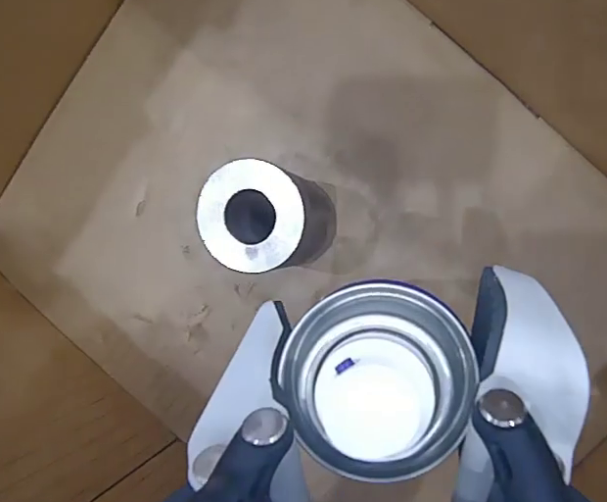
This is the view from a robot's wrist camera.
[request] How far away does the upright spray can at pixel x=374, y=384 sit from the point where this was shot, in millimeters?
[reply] 89 mm
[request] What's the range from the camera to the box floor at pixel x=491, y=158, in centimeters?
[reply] 19.0 cm
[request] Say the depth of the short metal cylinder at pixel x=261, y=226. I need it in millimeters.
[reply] 175 mm
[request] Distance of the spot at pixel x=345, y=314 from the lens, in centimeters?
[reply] 9.4 cm
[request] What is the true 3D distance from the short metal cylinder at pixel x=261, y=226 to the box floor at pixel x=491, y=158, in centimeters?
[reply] 9.8 cm
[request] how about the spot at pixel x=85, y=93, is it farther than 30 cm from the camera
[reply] no
